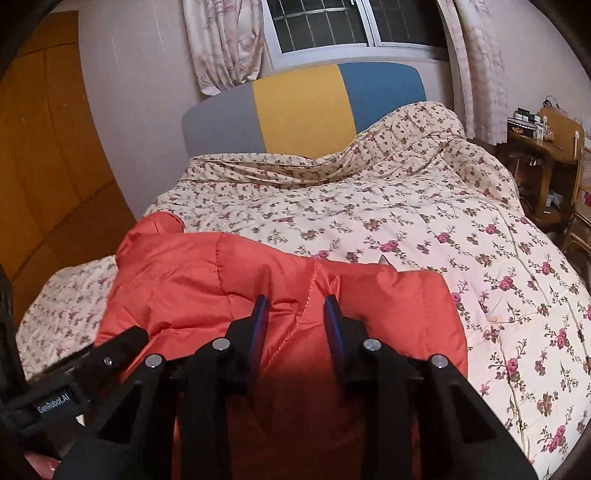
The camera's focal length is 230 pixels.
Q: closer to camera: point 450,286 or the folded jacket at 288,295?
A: the folded jacket at 288,295
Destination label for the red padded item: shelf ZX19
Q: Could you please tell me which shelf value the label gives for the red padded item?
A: Shelf ZX19
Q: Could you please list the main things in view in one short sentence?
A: I can see a bed with a floral cover, a padded headboard, a puffy red item, black gripper jaws, a window, curtains, a wooden desk and a chair.
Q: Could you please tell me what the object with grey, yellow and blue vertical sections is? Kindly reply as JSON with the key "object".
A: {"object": "headboard"}
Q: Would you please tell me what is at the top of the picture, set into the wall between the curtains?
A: A window
